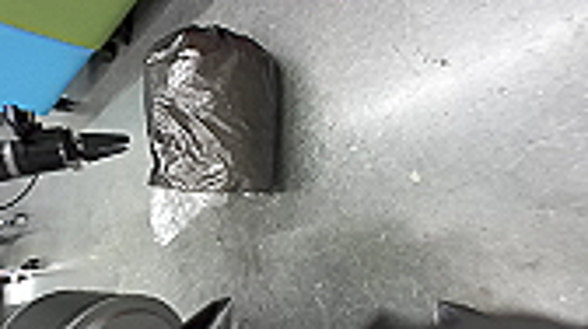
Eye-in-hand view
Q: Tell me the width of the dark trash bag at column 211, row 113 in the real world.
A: 22.8 cm
